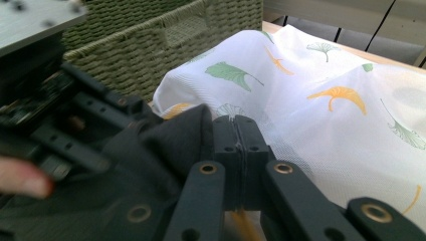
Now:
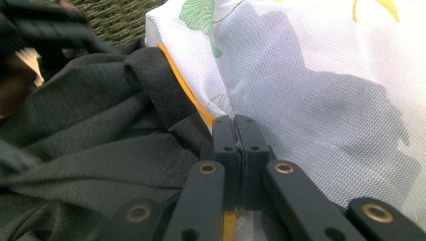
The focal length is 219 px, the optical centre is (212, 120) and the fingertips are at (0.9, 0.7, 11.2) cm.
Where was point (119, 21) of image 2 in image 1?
[124, 73]
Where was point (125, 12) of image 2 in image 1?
[130, 65]
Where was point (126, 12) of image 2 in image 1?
[131, 65]
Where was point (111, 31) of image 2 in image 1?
[117, 82]
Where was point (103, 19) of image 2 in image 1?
[111, 72]
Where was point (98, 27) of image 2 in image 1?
[107, 79]
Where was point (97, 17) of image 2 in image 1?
[106, 71]
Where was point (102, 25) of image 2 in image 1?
[110, 77]
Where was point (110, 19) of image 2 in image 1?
[117, 72]
